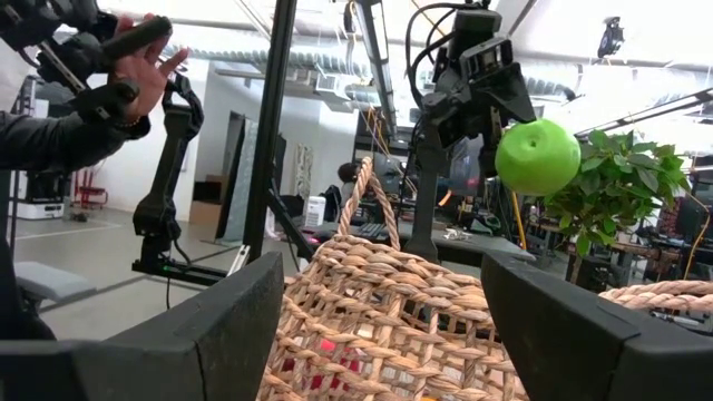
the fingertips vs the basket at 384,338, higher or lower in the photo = higher
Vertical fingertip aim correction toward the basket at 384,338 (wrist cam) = down
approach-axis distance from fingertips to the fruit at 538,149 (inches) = 10.6
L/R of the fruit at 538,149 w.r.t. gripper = right
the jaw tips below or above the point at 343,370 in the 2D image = above
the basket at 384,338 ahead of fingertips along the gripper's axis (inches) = 3.0
